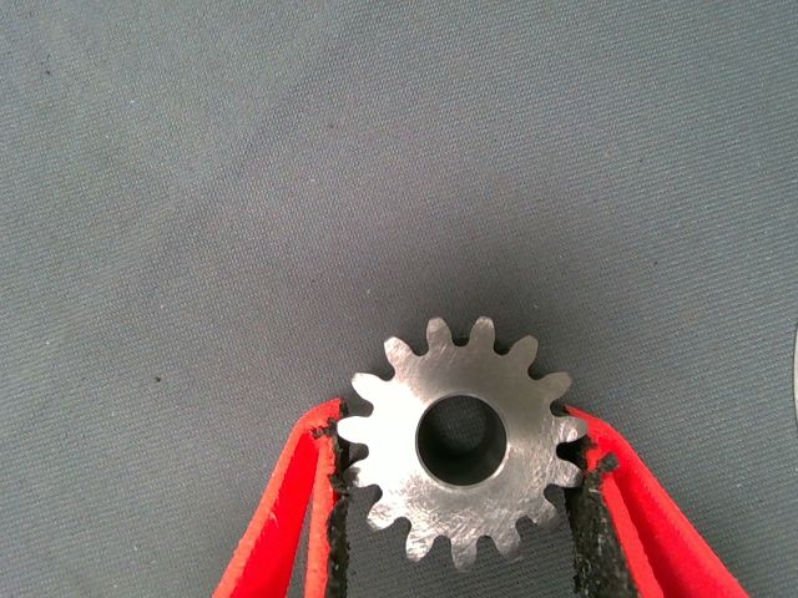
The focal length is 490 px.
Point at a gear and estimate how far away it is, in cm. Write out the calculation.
Pixel: (466, 497)
Edge pixels: (427, 328), (502, 552)
Span in the image = sqrt((502 - 427)^2 + (552 - 328)^2) = 236 px
Physical span: about 3.9 cm
Distance = focal length * physical span / span in the image = 490 * 3.9 / 236 = 8.1 cm
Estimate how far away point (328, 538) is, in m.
0.067
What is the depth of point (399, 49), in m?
0.110
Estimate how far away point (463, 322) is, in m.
0.103
